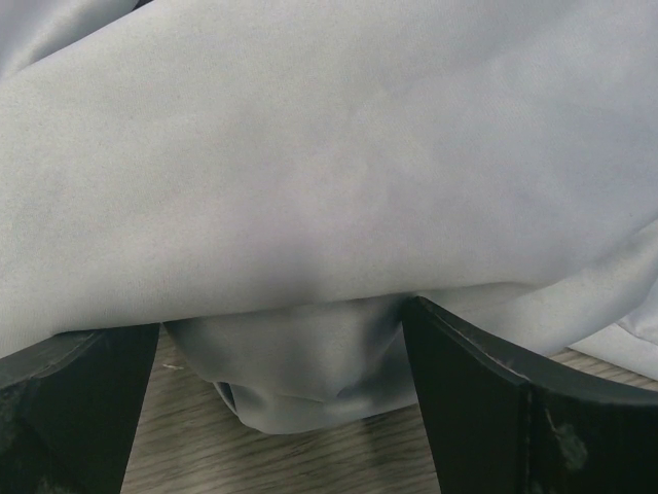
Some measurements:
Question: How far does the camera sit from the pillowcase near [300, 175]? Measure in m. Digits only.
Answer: 0.109

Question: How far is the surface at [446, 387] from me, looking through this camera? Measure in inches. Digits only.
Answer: 4.4

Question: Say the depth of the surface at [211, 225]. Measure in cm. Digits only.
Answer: 10.3

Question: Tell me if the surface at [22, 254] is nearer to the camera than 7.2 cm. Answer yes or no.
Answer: No.

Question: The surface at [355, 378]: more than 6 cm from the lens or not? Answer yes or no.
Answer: Yes.

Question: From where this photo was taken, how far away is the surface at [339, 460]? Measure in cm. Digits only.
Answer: 16.0

